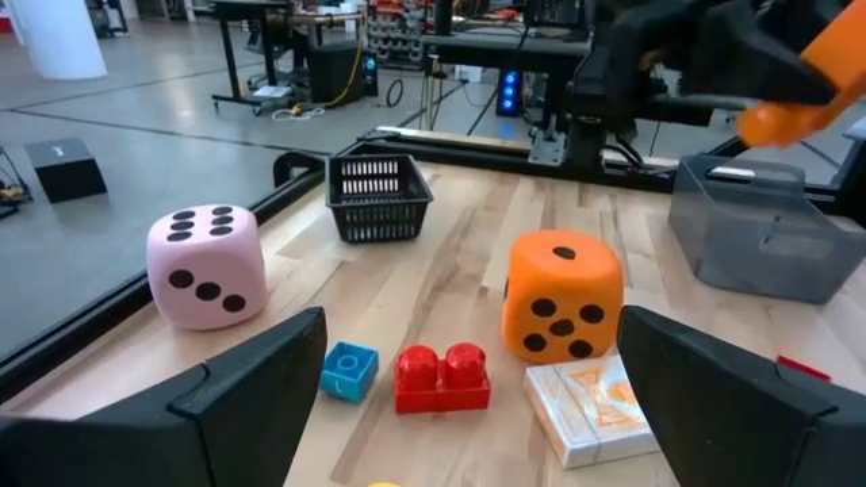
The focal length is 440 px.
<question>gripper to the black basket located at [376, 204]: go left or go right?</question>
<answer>My answer: left.</answer>
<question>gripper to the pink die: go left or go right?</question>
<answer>My answer: left.</answer>
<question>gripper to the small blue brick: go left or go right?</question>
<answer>My answer: left.</answer>
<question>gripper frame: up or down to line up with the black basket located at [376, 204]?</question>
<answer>Go down.</answer>
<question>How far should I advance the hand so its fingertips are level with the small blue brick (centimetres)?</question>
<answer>About 15.5 centimeters, forward only.</answer>
